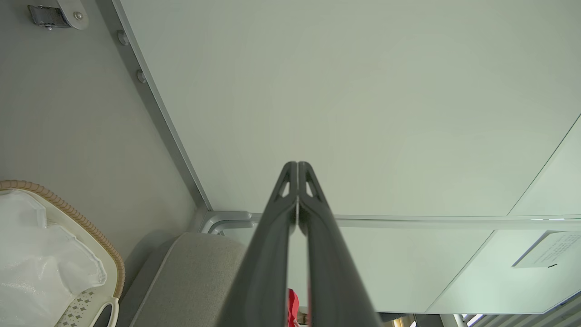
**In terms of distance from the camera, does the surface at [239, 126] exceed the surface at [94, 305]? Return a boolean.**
True

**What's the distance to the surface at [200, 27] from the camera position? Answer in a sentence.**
It's roughly 48.8 centimeters from the lens.

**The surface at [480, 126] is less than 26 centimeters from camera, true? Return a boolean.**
False

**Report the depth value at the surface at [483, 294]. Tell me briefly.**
Somewhere near 106.9 centimeters.

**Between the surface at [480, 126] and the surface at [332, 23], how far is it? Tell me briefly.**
About 45.7 centimeters, straight-line.

